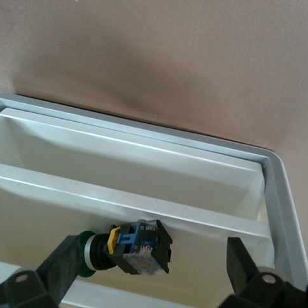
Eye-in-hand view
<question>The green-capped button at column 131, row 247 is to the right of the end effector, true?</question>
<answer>no</answer>
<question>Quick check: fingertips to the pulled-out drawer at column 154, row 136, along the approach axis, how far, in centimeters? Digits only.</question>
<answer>7.4</answer>
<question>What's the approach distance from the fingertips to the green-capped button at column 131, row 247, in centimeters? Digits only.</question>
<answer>2.4</answer>
